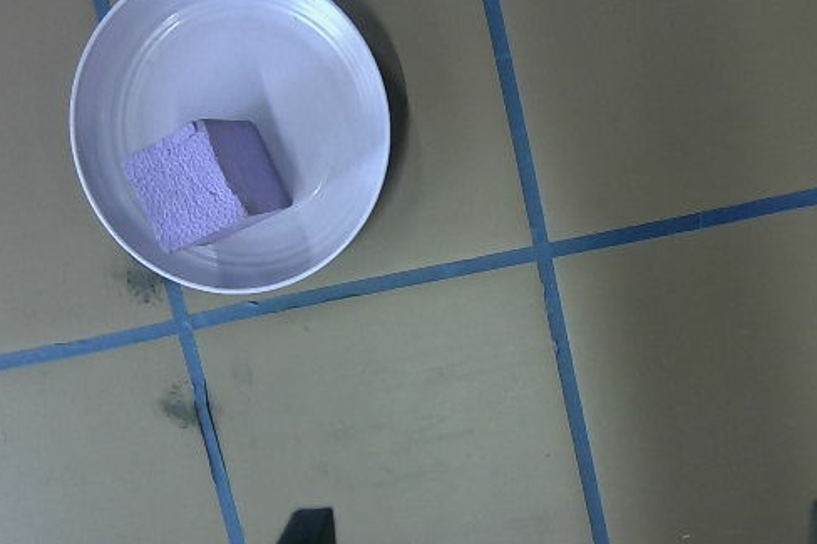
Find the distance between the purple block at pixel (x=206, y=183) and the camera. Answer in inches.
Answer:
16.5 in
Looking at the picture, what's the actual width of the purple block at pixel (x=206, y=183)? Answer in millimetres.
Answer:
77 mm
